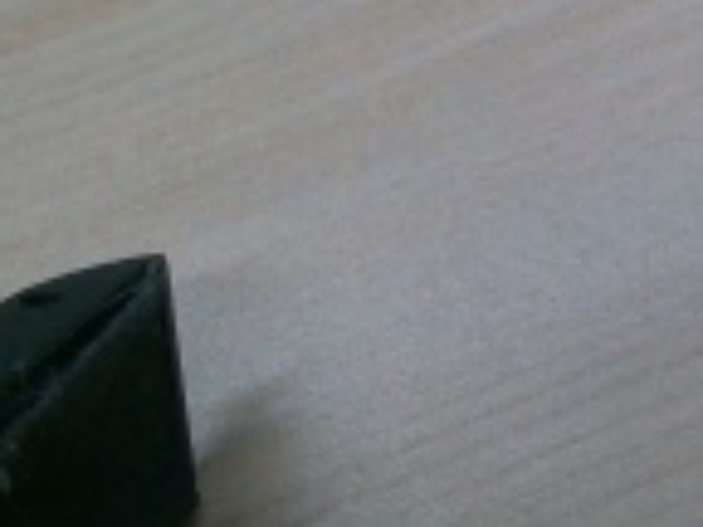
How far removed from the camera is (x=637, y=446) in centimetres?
9.7

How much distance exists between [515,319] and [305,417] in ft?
0.073

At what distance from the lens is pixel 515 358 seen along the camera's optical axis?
10.3 centimetres

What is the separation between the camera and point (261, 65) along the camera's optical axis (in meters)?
0.125

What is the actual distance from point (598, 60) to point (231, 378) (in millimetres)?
51

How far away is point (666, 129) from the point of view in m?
0.110

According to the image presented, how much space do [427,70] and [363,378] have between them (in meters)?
0.036

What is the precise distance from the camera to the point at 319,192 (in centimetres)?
11.6

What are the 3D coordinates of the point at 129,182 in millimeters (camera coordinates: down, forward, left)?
(-9, 123, 23)

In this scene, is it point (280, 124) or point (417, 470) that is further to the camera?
point (280, 124)

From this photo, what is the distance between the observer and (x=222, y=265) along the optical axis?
0.115 m

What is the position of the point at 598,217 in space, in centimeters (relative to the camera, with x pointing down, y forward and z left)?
(-0.5, 10.7, -2.5)

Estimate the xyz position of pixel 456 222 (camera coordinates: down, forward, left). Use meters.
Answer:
(-0.004, 0.111, -0.011)

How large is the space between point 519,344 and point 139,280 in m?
0.037

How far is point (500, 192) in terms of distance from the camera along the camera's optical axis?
111mm

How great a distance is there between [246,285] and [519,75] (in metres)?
0.037

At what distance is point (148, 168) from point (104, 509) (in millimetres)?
50

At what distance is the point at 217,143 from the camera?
0.122m

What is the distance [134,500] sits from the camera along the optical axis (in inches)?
3.38
